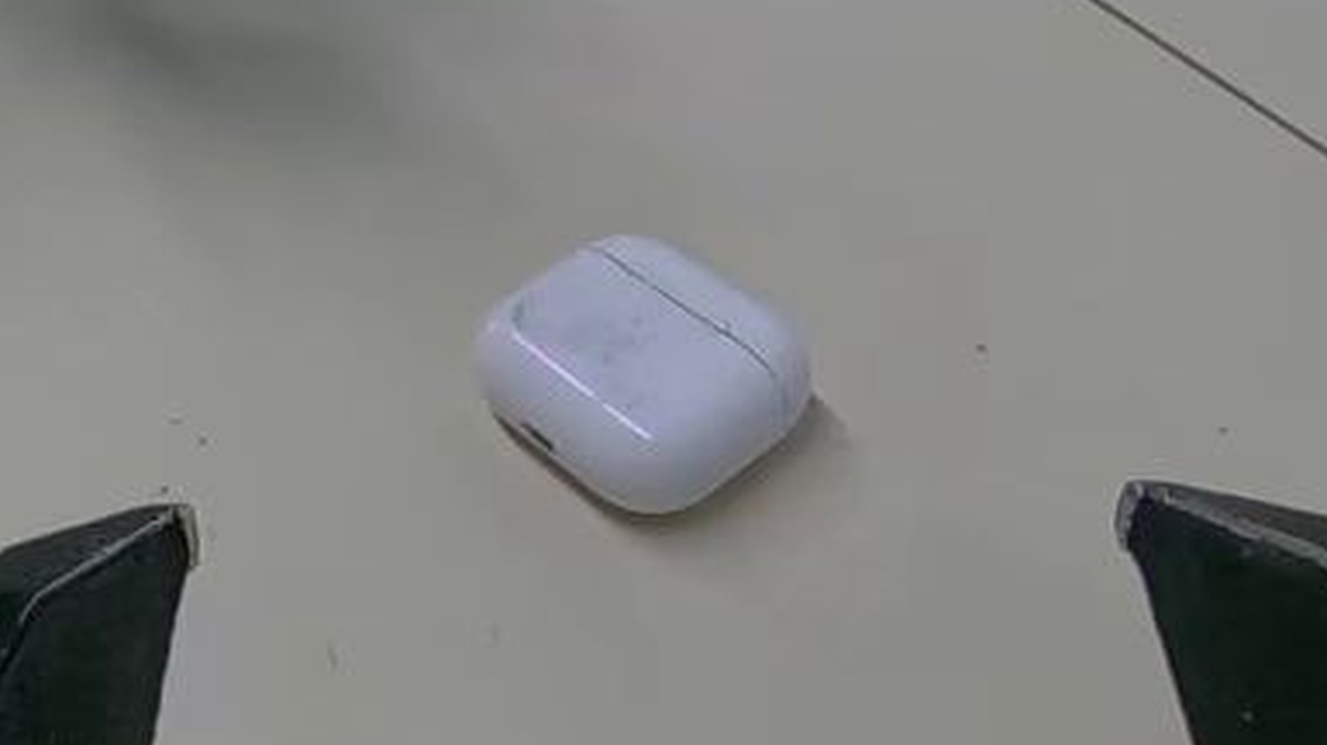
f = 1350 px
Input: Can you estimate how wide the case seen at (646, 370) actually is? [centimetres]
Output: 4.9
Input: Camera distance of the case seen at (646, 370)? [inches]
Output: 8.2
